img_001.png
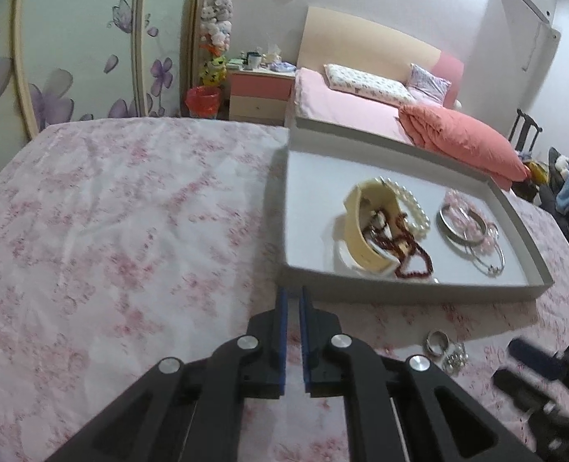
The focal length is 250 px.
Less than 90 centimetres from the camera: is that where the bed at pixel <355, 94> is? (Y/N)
N
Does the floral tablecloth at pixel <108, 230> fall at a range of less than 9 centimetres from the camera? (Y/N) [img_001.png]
N
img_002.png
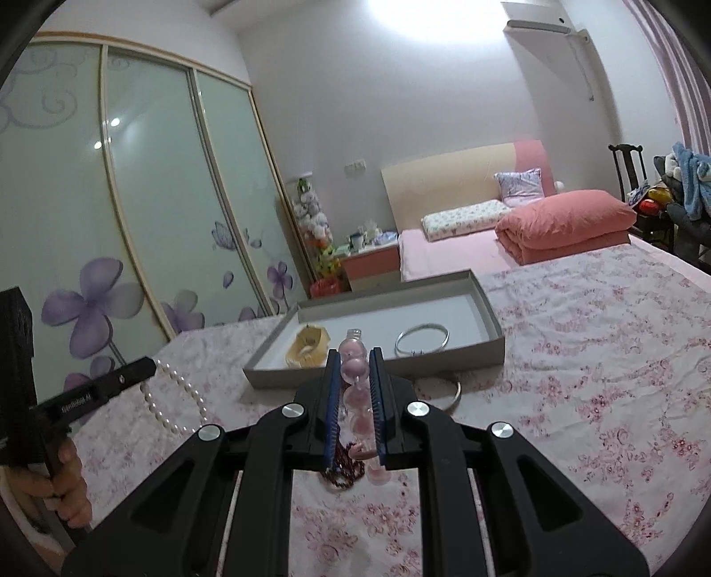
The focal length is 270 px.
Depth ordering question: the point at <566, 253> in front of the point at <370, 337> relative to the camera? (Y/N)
N
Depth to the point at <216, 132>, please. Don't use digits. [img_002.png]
one hundred forty-eight centimetres
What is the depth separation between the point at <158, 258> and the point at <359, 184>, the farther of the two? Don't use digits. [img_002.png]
one hundred nineteen centimetres
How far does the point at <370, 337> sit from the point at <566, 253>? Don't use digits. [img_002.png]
one hundred eight centimetres
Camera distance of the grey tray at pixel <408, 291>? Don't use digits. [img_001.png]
fifteen centimetres
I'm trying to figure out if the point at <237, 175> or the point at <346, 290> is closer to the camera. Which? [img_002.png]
the point at <237, 175>
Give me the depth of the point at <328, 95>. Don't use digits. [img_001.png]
one hundred thirty-six centimetres
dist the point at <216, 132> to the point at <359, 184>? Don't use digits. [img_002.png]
one hundred twenty-four centimetres
